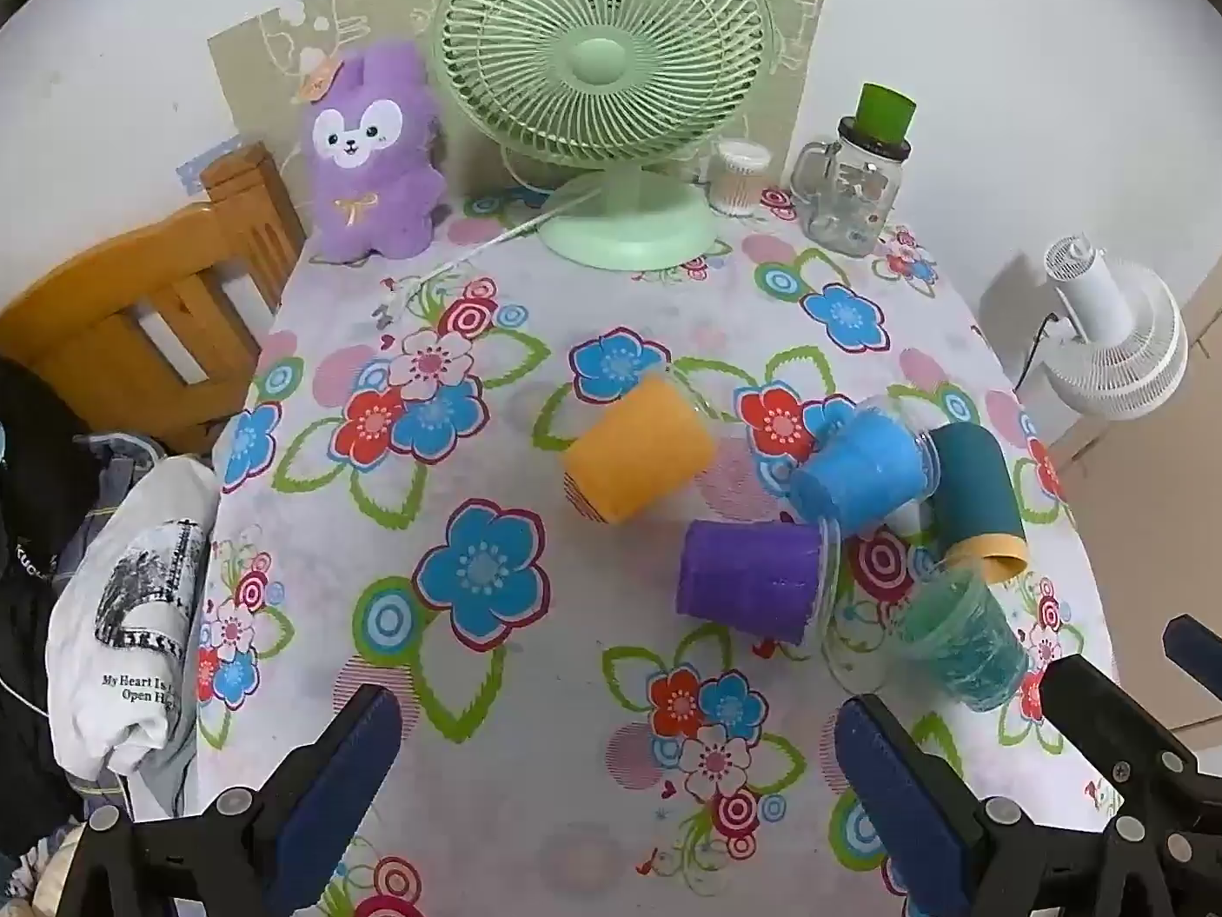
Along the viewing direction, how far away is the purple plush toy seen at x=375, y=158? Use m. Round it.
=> Roughly 0.35 metres.
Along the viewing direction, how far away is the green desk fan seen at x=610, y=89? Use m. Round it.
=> Roughly 0.24 metres.
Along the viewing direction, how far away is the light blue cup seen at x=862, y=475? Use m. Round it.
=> Roughly 0.29 metres.
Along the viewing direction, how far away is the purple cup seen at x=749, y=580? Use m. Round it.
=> Roughly 0.26 metres.
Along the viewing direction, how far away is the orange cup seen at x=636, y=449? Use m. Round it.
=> Roughly 0.29 metres.
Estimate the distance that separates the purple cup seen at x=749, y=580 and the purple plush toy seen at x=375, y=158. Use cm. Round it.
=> Roughly 46 centimetres in a straight line.
